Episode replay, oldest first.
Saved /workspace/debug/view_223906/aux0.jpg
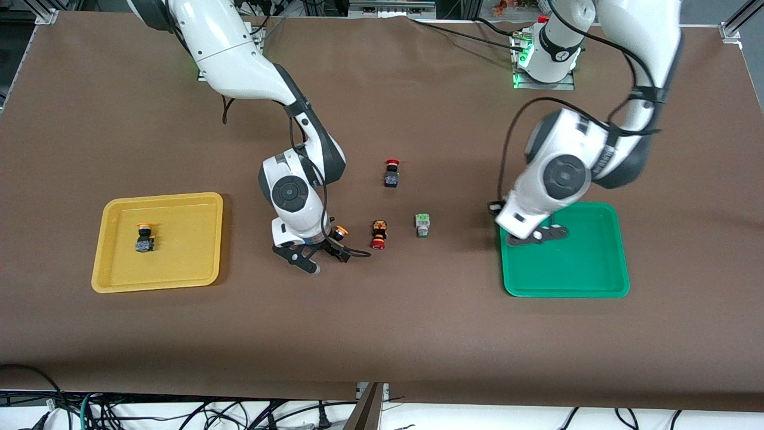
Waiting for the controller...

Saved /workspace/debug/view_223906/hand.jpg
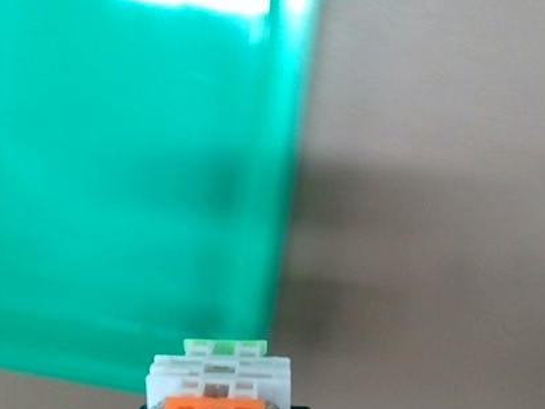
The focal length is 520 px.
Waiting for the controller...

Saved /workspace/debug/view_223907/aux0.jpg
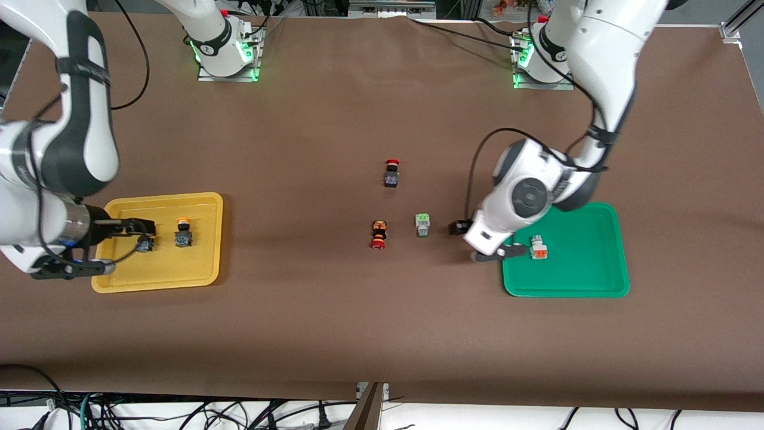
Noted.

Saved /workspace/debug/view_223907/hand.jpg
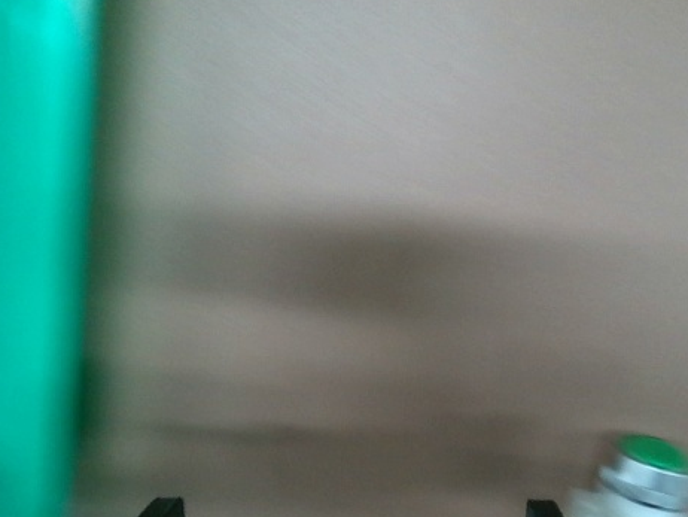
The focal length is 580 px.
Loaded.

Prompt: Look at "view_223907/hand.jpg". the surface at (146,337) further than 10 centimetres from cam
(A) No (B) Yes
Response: B

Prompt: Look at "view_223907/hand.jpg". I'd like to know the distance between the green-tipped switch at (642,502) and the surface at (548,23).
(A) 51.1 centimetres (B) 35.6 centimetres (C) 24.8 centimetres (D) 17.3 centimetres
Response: D

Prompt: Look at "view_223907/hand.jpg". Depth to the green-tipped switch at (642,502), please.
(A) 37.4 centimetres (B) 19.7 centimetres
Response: B

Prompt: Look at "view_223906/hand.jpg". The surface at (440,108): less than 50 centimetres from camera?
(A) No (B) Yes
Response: B

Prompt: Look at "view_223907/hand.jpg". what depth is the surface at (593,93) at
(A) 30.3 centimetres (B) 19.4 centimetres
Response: B

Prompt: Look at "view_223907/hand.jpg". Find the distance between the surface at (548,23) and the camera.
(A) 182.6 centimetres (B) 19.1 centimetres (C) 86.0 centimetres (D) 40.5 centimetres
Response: B

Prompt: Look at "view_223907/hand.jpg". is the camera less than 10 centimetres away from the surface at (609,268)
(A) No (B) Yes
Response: A

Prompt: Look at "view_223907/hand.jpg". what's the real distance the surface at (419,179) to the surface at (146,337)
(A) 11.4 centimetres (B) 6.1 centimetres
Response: A

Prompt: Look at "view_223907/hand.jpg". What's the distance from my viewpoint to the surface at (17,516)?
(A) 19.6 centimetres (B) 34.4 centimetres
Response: A

